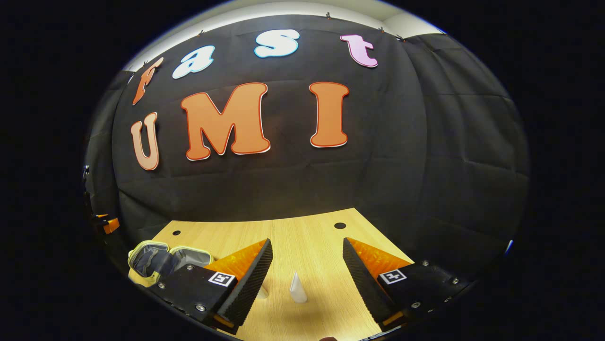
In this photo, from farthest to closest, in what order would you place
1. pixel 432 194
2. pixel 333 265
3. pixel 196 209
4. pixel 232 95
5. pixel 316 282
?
pixel 196 209
pixel 432 194
pixel 232 95
pixel 333 265
pixel 316 282

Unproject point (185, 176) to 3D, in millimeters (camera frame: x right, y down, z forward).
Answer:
(-530, 10, 530)

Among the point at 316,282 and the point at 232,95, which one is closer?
the point at 316,282

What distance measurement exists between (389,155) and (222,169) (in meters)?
0.76

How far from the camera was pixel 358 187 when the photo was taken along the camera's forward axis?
0.73 m

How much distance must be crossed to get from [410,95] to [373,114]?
0.24m

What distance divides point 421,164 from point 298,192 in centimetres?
61.2

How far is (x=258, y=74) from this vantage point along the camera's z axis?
1.457ft

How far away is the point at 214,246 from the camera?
49.5 centimetres

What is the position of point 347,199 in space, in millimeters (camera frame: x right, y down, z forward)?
(225, 146, 742)

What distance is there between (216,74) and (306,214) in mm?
838

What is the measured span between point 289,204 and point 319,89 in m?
0.58

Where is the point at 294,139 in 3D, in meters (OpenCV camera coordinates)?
(-0.035, -0.154, 0.575)

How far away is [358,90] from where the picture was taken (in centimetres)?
54.1

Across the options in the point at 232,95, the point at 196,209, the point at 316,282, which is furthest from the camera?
the point at 196,209

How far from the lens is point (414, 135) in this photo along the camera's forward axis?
551 mm

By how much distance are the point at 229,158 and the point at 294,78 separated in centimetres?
44.4

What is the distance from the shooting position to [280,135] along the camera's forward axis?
55.7 cm

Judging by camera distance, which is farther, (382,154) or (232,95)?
(382,154)

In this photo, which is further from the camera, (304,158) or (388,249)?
(304,158)

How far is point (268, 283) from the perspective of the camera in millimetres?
332

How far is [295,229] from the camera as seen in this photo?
24.55 inches

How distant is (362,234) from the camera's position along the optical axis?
544mm
